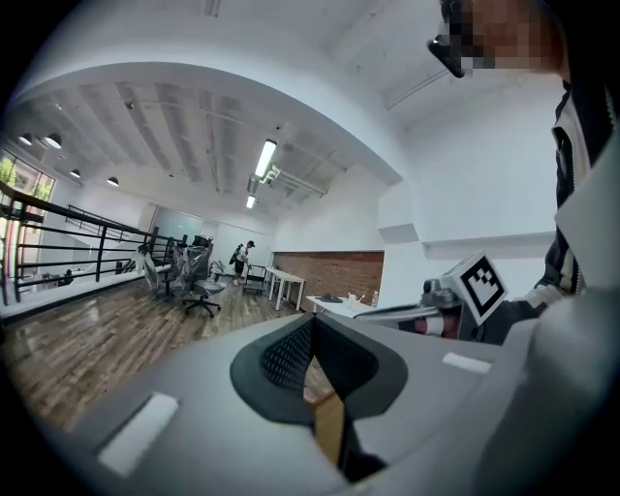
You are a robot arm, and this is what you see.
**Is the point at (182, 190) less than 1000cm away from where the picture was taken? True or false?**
true

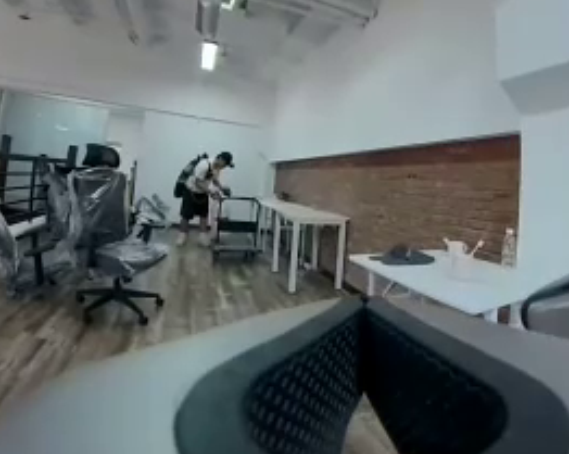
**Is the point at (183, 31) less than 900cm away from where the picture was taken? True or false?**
true

